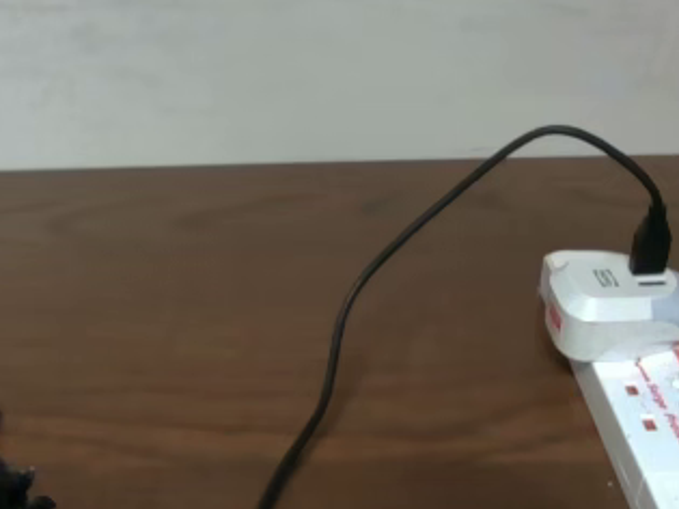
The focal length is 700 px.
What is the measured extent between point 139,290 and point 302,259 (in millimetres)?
109

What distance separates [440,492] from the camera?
0.301 m

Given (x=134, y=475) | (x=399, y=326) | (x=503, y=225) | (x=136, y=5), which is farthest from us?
(x=136, y=5)

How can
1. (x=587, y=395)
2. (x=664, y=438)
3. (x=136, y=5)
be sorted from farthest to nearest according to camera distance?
(x=136, y=5)
(x=587, y=395)
(x=664, y=438)

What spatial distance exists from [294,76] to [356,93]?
0.177 feet

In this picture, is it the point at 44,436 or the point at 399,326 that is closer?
the point at 44,436

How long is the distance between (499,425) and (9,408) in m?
0.250

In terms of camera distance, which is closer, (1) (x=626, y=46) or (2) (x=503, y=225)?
(2) (x=503, y=225)

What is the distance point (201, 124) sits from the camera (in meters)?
0.609

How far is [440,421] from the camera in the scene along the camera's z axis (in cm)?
33.9

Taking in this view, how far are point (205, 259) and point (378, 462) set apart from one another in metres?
0.218

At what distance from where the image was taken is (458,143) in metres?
0.611

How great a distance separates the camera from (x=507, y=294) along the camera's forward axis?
432 mm

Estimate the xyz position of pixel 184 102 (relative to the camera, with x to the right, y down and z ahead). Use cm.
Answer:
(-13.2, -12.9, 60.0)

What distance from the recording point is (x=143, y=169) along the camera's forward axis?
629 millimetres

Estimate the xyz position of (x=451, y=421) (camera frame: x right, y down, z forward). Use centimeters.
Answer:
(5.5, 8.2, 33.9)

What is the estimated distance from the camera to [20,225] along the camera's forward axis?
21.36 inches

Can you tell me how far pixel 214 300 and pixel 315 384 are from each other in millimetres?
106

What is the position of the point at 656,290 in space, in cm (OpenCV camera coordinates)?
(15.1, 1.7, 32.9)

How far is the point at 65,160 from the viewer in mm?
630

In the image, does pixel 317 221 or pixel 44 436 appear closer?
pixel 44 436

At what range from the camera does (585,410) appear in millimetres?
340

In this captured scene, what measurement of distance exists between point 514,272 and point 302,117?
0.808 ft
